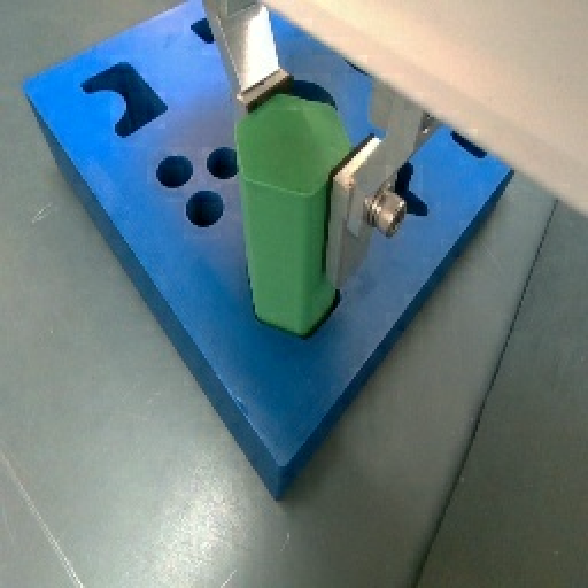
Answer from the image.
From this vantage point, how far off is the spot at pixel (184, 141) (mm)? Looks like 206 mm.
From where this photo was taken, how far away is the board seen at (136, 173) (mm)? 194 mm or so.
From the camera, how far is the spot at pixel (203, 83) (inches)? Approximately 9.0 in.
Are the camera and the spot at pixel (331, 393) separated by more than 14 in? no
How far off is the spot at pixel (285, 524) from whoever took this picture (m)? I'd say 0.171 m.
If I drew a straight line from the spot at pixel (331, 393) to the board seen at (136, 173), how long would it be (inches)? That's roughly 5.4 in.
